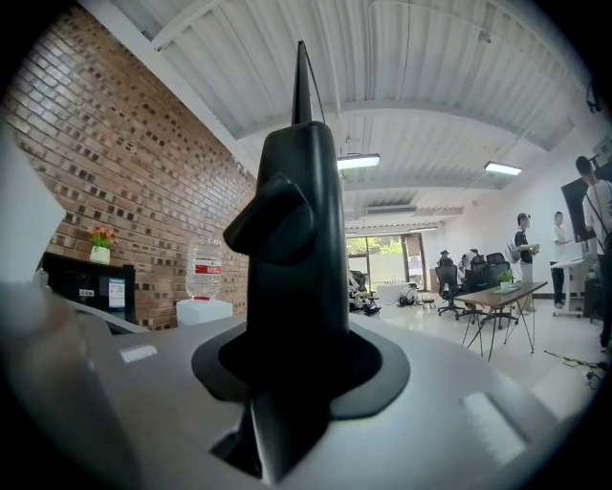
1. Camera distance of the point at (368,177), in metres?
2.37 meters
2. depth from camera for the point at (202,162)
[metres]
0.95 meters
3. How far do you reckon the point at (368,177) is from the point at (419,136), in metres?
1.10 meters
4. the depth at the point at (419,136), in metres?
1.36 meters
